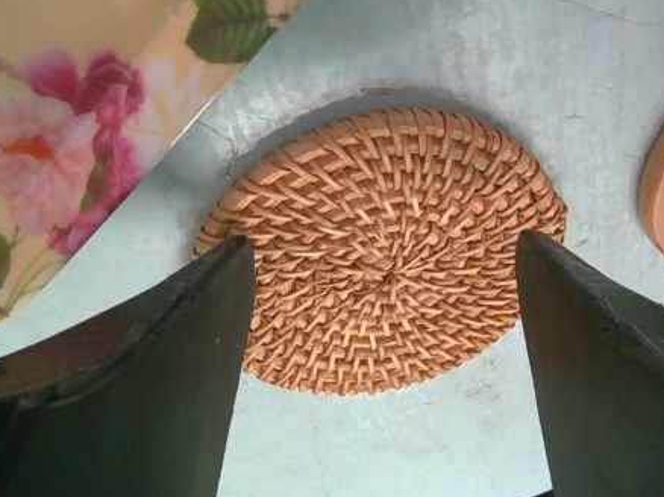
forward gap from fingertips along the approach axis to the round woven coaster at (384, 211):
1cm
